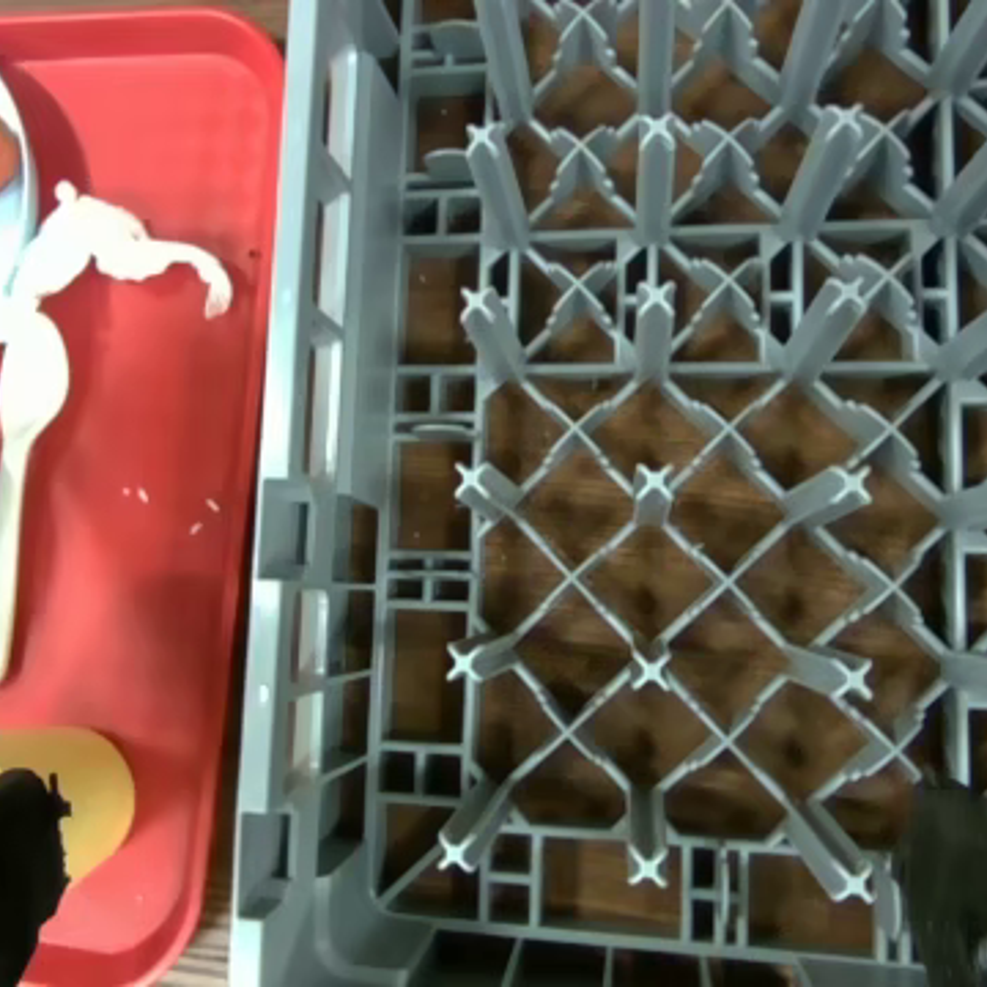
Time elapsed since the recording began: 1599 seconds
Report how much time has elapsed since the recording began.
1599 seconds have elapsed since the recording began.
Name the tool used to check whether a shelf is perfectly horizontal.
A spirit level
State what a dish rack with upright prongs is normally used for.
It is normally used to hold dishes while they are washed or dried.
How far in front of the end effector tip, along its axis, is the small white scrap at (116, 248)?
~12.3in
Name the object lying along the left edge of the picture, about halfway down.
It is a white plastic spoon.
what sideways move puts the gripper in line with the small white scrap at (116, 248)?
6.1in left
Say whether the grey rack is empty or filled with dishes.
The part of the grey rack in view is empty.
